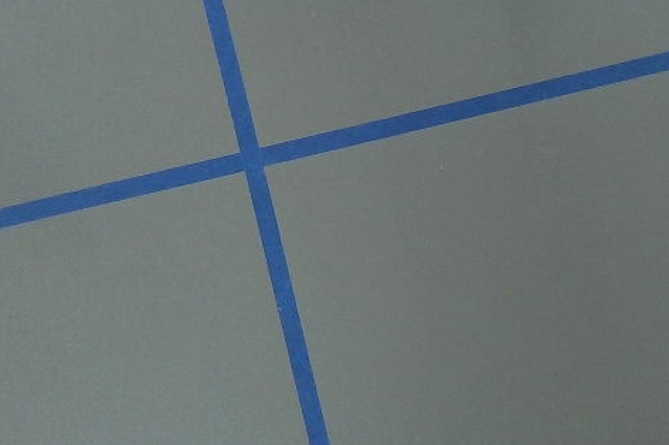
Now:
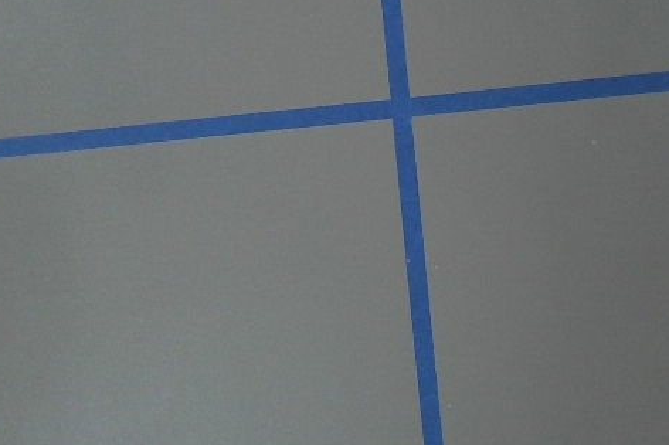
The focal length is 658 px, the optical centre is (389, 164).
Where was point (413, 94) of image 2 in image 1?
[262, 144]
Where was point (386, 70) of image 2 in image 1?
[231, 124]
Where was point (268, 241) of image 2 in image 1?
[135, 311]
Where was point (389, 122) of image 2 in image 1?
[241, 175]
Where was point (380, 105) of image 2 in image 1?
[230, 159]
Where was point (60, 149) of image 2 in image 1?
out of view
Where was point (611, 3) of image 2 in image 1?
[438, 34]
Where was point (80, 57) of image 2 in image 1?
out of view
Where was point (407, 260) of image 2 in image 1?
[278, 307]
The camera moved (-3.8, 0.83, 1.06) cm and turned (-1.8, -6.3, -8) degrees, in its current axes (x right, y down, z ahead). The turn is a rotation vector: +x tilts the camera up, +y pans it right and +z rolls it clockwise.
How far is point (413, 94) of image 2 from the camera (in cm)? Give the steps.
Match in image 1: (262, 144)
Lens distortion: small
With the camera's turn undone = (262, 144) rotated by (1.8, 6.3, 8) degrees = (341, 112)
Shift in x = 341 − 413 = -72 px
Pixels from centre = 341 − 389 = -48 px
Depth = (focal length × move right − pixels from centre × move ahead) / shift = (658 × (-3.8) − (-48) × 1.06) / (-72) = (-2500.4 − (-50.88)) / (-72) = -2449.52 / (-72) = 34.0 cm
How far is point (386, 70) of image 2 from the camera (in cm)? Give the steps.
Match in image 1: (231, 124)
Lens distortion: small
With the camera's turn undone = (231, 124) rotated by (1.8, 6.3, 8) degrees = (314, 88)
Shift in x = 314 − 386 = -72 px
Pixels from centre = 314 − 389 = -75 px
Depth = (focal length × move right − pixels from centre × move ahead) / shift = (658 × (-3.8) − (-75) × 1.06) / (-72) = (-2500.4 − (-79.5)) / (-72) = -2420.9 / (-72) = 33.6 cm
